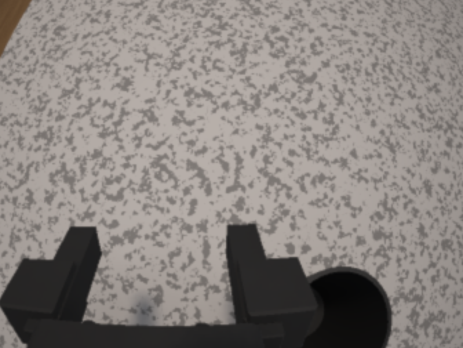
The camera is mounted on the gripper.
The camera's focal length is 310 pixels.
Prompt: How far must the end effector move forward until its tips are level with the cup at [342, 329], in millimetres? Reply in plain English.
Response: The axial distance from the jaws to the cup at [342, 329] is 8 millimetres.

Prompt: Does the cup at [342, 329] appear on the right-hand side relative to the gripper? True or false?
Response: true

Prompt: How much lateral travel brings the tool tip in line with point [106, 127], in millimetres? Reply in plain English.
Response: The sideways correction needed to align the end effector with point [106, 127] is 69 millimetres left.

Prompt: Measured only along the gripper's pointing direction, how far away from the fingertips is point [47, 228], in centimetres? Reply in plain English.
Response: Along the gripper's pointing direction, point [47, 228] lies ahead of the fingertips by 11 centimetres.

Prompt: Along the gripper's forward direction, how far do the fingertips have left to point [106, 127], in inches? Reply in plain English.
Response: In the gripper's forward direction, the gap from the tips to point [106, 127] measures 7 inches.

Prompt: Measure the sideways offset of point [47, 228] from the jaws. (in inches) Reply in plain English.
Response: The off-center distance of point [47, 228] from the gripper centerline is 5 inches left.

